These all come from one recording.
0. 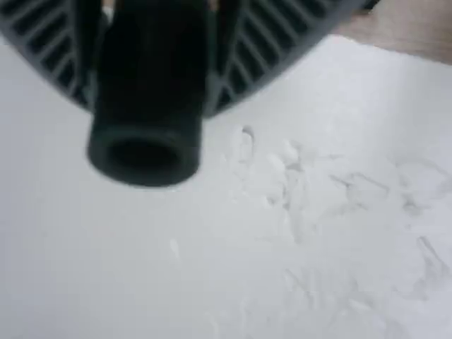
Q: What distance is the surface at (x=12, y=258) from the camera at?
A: Around 231 mm.
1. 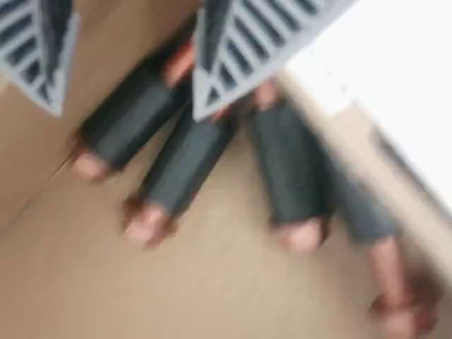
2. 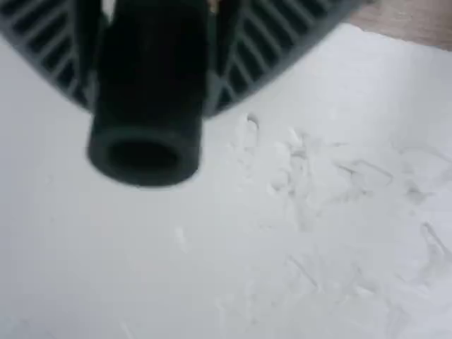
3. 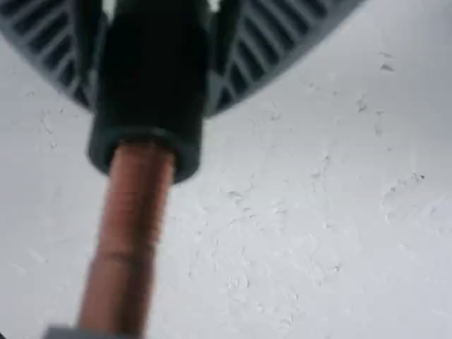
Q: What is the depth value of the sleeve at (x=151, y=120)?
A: Around 83 mm.
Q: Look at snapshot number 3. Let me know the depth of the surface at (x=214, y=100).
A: Around 99 mm.
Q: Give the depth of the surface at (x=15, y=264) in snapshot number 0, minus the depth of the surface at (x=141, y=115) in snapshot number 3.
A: 149 mm.
